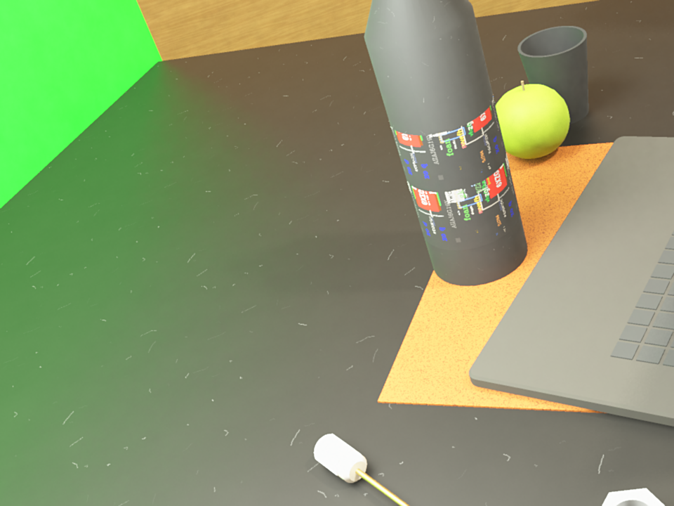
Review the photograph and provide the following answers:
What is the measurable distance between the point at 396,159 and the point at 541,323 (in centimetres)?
37.0

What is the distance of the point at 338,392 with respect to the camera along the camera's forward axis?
2.519ft

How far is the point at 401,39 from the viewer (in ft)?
2.311

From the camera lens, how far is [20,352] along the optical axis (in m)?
0.965

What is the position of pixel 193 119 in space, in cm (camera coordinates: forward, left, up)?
(133.7, 20.5, 19.0)

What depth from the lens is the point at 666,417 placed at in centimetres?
63.1

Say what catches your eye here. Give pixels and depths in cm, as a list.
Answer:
- cup [559,66]: 96.3 cm

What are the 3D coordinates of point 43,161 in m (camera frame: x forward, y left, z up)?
(1.359, 0.426, 0.133)

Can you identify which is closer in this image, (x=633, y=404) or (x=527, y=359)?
(x=633, y=404)

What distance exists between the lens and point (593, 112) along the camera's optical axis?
39.99 inches

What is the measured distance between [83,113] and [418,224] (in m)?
0.708

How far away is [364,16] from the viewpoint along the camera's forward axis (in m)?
3.424

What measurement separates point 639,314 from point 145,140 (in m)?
0.817

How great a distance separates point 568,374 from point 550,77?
1.307ft

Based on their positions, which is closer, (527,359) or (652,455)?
(652,455)

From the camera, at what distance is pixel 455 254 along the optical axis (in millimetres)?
812

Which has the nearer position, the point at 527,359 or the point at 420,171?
the point at 527,359

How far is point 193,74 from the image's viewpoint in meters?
1.489
